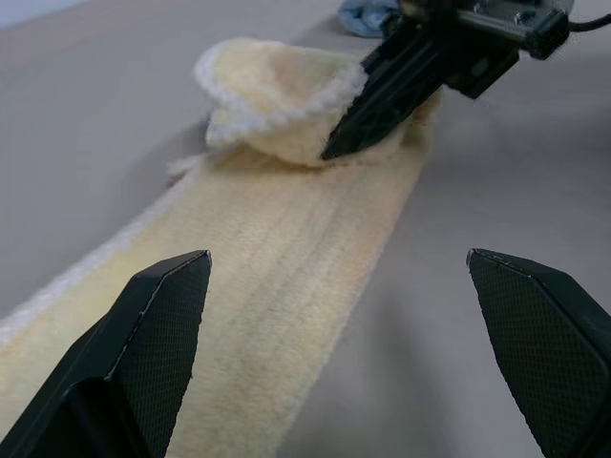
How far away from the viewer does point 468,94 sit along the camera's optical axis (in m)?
0.178

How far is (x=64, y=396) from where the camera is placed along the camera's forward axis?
5.4cm

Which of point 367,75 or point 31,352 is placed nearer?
point 31,352

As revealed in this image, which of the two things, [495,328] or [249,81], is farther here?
[249,81]

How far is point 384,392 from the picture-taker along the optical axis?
0.120m

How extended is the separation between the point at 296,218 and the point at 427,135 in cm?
10.1

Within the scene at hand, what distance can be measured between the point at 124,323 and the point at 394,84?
0.149 meters

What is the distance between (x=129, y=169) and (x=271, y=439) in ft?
0.591

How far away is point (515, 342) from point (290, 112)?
133 mm

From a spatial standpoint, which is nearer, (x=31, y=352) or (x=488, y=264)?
(x=488, y=264)

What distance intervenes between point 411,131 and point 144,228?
0.152m

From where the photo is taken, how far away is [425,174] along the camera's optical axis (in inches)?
7.79

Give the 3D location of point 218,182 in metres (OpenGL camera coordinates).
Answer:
(-0.045, 0.025, -0.195)

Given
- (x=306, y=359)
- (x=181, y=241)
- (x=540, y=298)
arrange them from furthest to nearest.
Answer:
(x=181, y=241)
(x=306, y=359)
(x=540, y=298)

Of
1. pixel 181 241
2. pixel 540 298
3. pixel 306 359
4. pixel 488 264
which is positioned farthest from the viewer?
pixel 181 241

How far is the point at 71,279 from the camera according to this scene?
156 millimetres

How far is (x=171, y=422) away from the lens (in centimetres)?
7.5

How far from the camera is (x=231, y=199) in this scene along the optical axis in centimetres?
18.5

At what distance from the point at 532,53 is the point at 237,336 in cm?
14.5

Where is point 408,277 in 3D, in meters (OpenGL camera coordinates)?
(0.041, -0.019, -0.152)

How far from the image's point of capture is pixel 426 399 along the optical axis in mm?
118

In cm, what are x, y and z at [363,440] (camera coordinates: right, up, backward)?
(1.7, -6.2, -11.1)

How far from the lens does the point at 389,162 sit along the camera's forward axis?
20.2cm
